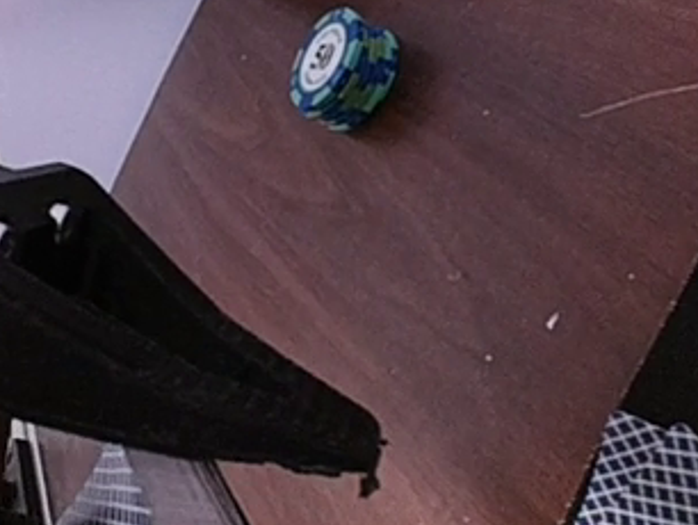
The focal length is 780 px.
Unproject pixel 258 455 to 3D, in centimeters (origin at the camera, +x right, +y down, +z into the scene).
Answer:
(-1.2, 2.7, 10.5)

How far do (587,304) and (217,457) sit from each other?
10.6cm

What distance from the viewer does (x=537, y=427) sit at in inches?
7.09

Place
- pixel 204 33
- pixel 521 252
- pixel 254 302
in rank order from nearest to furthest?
pixel 521 252, pixel 254 302, pixel 204 33

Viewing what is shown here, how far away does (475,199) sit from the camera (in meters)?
0.219

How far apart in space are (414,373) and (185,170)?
224 millimetres

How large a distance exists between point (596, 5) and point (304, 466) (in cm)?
15.3

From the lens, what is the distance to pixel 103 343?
0.097m

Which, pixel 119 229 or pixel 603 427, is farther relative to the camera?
pixel 603 427

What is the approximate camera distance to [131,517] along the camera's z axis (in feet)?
0.442

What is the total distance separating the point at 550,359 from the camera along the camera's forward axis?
0.182 m

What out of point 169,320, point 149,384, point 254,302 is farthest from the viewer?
point 254,302

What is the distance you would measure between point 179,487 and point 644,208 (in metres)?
0.125

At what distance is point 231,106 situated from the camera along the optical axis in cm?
37.9

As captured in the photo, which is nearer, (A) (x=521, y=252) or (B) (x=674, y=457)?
(B) (x=674, y=457)

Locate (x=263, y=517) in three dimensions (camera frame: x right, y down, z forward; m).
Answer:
(-0.029, 0.089, 0.259)

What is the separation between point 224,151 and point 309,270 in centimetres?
11.5

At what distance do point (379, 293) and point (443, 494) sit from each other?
7.0 centimetres

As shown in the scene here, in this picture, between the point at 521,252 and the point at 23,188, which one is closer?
the point at 23,188

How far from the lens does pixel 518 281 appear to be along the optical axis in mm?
197

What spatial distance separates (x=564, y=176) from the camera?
0.636ft

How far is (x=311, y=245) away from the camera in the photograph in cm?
28.1

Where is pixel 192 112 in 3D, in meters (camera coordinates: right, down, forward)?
(-0.087, -0.082, 0.419)
